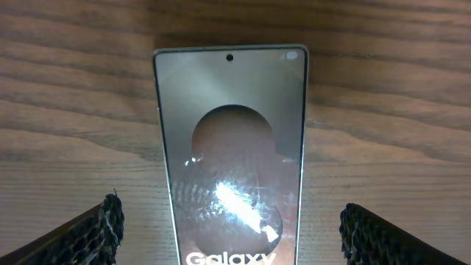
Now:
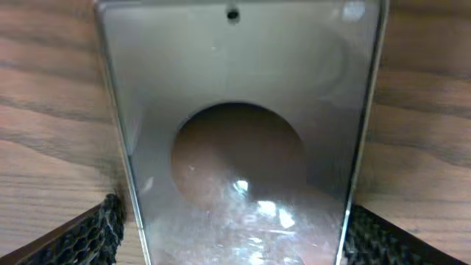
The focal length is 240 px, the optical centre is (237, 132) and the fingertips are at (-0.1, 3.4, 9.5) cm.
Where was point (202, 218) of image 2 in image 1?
[211, 182]
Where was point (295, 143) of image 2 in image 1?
[265, 129]
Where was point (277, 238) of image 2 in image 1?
[260, 193]
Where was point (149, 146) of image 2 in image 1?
[178, 134]
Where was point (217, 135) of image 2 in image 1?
[219, 126]
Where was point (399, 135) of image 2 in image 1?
[328, 123]
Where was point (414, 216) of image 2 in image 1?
[346, 175]
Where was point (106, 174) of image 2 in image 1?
[143, 158]
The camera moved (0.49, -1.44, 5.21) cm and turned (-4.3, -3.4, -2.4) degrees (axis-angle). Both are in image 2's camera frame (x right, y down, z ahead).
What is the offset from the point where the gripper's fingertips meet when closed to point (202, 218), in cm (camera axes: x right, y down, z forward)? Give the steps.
In image 1: (211, 182)
Lens distortion: small
Corrected for the turn = (211, 182) rotated by (4.3, 3.4, 2.4) degrees = (224, 162)
Disparity in y = 162 - 218 = -56 px
Pixels from centre = 162 - 132 = 30 px
Depth = (focal length * move down - pixels from centre * move ahead) / disparity = (240 * (-1.44) - 30 * 5.21) / (-56) = (-345.6 - 156.3) / (-56) = -501.9 / (-56) = 9.0 cm
Right of the camera = (x - centre x) * depth / focal length = (202 - 237) * 9.0 / 240 = -1.3 cm
Down from the camera = (y - centre y) * depth / focal length = (218 - 132) * 9.0 / 240 = 3.2 cm
Offset = (right, down, depth) - fingertips = (-1.3, 3.2, 9.0) - (-0.1, 3.4, 9.5) = (-1.2, -0.2, -0.5) cm
Is that point where the fingertips would close? yes
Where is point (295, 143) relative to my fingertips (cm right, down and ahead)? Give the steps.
In image 1: (265, 129)
Lens distortion: small
Corrected for the turn = (265, 129) rotated by (4.3, 3.4, 2.4) degrees = (280, 112)
Disparity in y = 112 - 143 = -31 px
Pixels from centre = 112 - 132 = -20 px
Depth = (focal length * move down - pixels from centre * move ahead) / disparity = (240 * (-1.44) - (-20) * 5.21) / (-31) = (-345.6 - (-104.2)) / (-31) = -241.4 / (-31) = 7.8 cm
Right of the camera = (x - centre x) * depth / focal length = (295 - 237) * 7.8 / 240 = 1.9 cm
Down from the camera = (y - centre y) * depth / focal length = (143 - 132) * 7.8 / 240 = 0.4 cm
Offset = (right, down, depth) - fingertips = (1.9, 0.4, 7.8) - (-0.1, 3.4, 9.5) = (2.0, -3.0, -1.7) cm
Is that point where the fingertips would close? no
